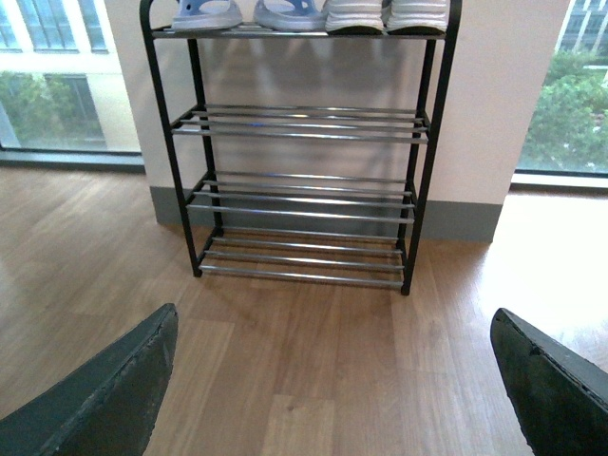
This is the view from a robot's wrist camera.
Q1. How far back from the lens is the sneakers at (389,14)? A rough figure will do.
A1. 22in

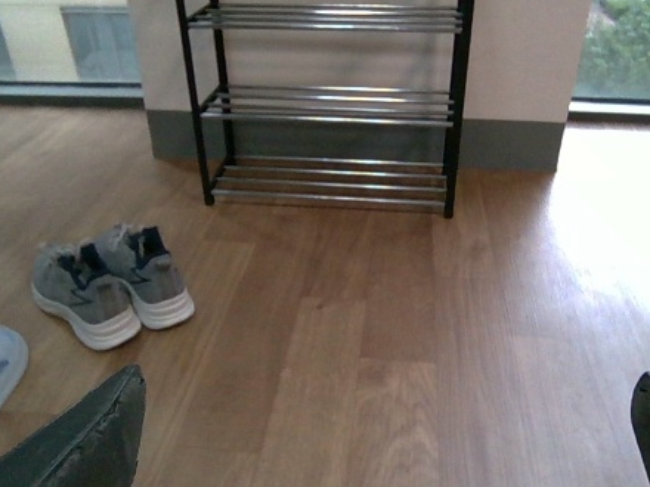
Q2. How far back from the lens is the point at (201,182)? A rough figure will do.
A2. 54in

